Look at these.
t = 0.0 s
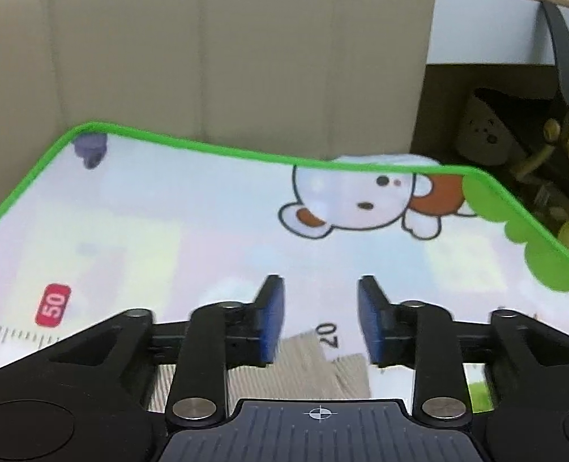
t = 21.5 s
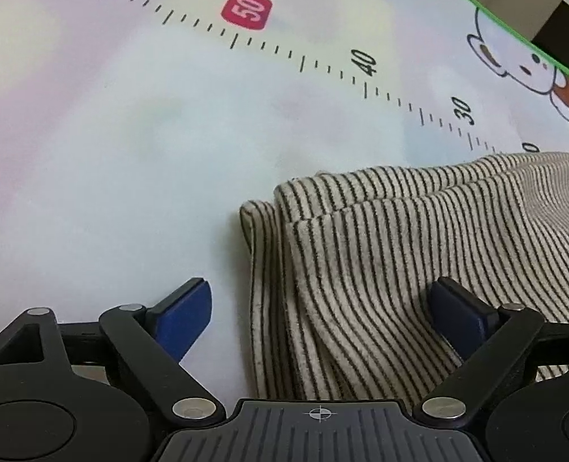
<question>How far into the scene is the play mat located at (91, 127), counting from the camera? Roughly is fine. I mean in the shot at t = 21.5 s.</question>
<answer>19 cm.</answer>
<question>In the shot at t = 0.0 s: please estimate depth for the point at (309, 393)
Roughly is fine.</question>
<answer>35 cm.</answer>
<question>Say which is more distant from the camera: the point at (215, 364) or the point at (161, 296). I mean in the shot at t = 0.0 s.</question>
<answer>The point at (161, 296).</answer>
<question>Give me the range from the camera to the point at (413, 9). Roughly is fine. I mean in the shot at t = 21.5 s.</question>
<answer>40 cm.</answer>
